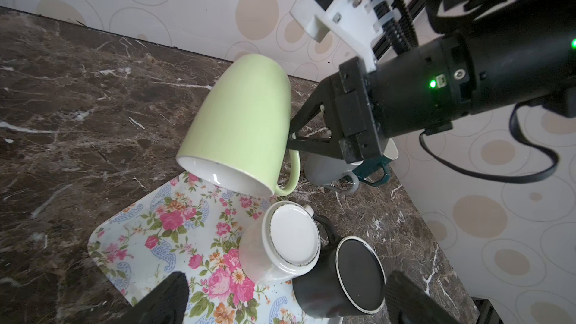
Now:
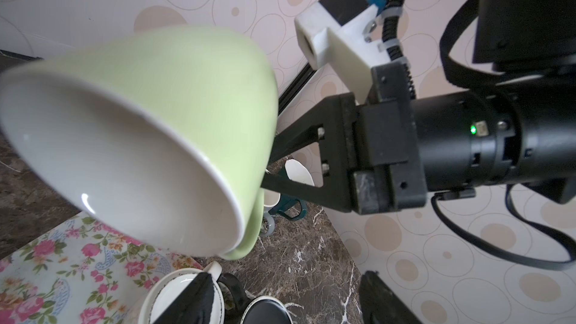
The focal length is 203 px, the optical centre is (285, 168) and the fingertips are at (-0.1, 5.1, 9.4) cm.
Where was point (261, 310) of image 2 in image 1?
[352, 246]
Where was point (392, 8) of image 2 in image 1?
out of view
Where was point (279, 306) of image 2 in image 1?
[367, 246]
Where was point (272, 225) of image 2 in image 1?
[355, 184]
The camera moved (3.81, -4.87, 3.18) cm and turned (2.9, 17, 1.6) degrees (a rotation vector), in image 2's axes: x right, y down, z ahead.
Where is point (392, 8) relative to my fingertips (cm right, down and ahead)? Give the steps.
In image 1: out of view, so can't triangulate
Depth by eye ~ 14.3 cm
Right of the camera ~ 7.6 cm
Down from the camera ~ -10.6 cm
From the fingertips = (right, down, depth) - fingertips = (7.6, -10.6, 14.3) - (-0.1, 5.1, 9.4) = (7.7, -15.7, 4.9) cm
If I closed now, would that point be between the fingertips? no
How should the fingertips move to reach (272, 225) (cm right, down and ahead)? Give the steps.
In image 1: (355, 184)
Lens distortion: small, but non-square pixels can throw off triangulation
Depth by eye ~ 33.5 cm
Right of the camera ~ -2.2 cm
Down from the camera ~ 8.7 cm
From the fingertips = (right, down, depth) - fingertips = (-2.2, 8.7, 33.5) - (-0.1, 5.1, 9.4) = (-2.1, 3.6, 24.1) cm
If I closed now, would that point be between the fingertips? no
